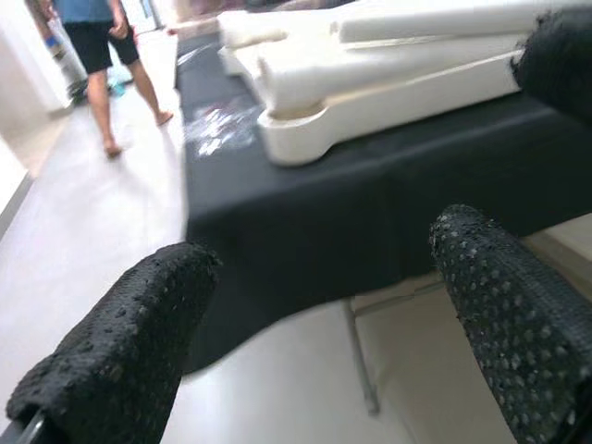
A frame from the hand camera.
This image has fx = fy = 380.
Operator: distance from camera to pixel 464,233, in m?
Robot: 0.086 m
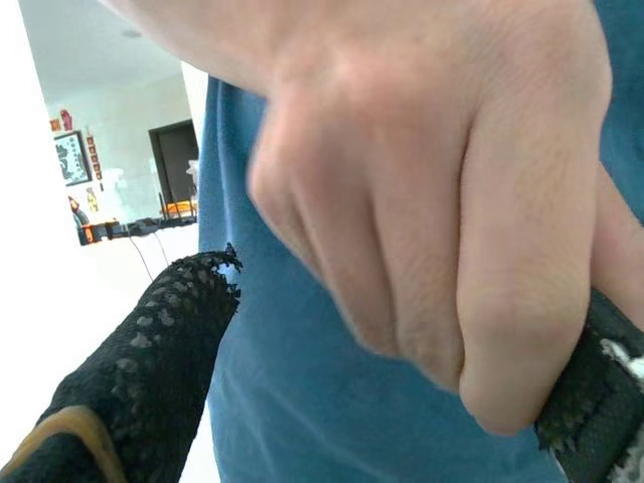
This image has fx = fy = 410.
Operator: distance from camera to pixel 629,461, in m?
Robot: 0.065 m
